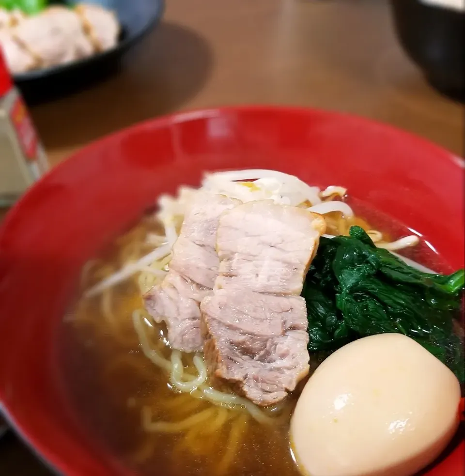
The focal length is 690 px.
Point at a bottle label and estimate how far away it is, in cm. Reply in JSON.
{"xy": [28, 138], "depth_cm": 35.6}
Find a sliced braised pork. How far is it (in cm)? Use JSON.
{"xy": [260, 299], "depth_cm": 25.2}
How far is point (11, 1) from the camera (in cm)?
48.0
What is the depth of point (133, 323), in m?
0.280
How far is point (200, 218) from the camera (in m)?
0.265
